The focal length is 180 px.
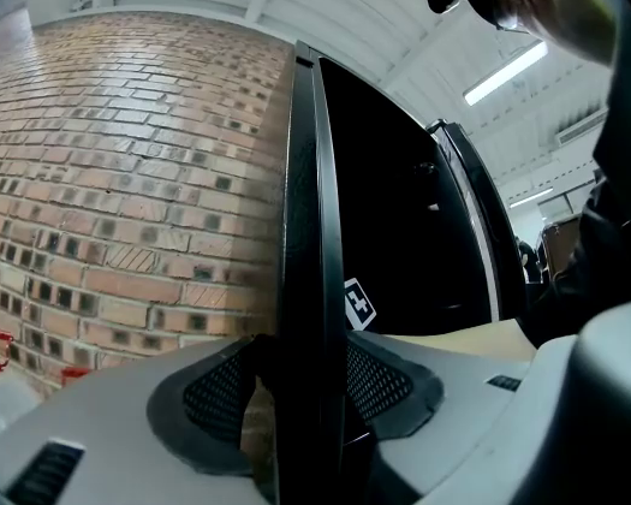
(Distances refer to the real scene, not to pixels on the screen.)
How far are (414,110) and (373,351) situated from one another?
2.867 metres

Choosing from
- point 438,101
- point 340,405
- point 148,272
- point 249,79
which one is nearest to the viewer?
point 340,405

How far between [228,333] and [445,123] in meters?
0.700

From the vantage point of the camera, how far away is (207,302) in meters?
0.360

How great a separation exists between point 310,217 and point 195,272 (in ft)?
1.238

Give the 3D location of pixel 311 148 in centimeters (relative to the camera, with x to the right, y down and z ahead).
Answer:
(-0.2, -7.2, 11.4)

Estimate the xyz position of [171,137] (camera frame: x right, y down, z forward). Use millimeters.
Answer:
(-410, -328, 369)

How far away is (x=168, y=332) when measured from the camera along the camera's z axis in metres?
0.302

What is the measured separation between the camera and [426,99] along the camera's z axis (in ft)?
5.503

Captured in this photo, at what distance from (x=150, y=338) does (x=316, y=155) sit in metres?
0.457

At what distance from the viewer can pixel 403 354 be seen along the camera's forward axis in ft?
0.245

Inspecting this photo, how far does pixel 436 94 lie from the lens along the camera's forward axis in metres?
1.592

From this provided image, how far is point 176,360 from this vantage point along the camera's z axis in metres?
0.061

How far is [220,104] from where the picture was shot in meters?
0.471

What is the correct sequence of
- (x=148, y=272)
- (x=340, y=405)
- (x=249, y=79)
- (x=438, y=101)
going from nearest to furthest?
(x=340, y=405) < (x=148, y=272) < (x=249, y=79) < (x=438, y=101)

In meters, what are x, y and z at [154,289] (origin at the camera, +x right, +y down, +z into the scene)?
(-0.342, 0.085, 0.303)

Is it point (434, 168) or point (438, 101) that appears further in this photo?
point (438, 101)

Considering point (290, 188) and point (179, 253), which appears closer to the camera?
point (290, 188)

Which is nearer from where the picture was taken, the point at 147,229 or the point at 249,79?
the point at 147,229

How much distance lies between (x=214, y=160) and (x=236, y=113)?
0.236 meters

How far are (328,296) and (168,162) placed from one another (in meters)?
0.541

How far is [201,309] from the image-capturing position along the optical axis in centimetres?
35.0

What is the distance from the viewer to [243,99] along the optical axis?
1.726 ft
